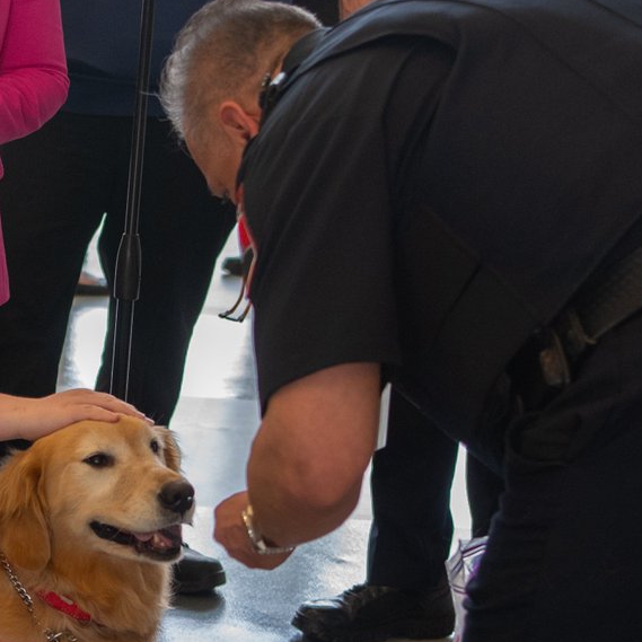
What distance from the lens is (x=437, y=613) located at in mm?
3012

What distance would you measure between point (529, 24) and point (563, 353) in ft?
0.92

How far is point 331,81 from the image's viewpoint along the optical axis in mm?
1311

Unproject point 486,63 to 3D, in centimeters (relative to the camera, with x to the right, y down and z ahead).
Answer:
(14, -22, 130)

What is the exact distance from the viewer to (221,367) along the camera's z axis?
5029 mm

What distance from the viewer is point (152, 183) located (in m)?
3.01

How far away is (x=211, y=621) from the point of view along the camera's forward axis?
3.04 meters

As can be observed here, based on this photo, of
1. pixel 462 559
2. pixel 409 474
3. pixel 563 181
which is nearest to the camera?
pixel 563 181

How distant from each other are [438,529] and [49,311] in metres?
0.86

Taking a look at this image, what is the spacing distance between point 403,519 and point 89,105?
3.25 feet

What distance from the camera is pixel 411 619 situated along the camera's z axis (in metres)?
3.01

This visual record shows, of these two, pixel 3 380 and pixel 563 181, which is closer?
pixel 563 181

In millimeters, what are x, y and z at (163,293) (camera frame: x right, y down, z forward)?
(-318, -54, 3087)

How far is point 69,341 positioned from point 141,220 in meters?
1.98

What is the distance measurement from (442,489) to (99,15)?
1.12 m

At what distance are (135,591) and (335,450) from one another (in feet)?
2.56

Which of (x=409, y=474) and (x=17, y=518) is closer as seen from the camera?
(x=17, y=518)

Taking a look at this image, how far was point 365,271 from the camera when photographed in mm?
1281

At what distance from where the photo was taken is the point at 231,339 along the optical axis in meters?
5.45

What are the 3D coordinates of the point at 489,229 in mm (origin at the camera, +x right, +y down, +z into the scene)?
(140, -77, 1299)

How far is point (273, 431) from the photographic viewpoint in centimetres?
134

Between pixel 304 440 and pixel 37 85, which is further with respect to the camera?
pixel 37 85

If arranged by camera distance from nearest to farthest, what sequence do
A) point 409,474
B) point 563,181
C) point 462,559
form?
point 563,181
point 462,559
point 409,474
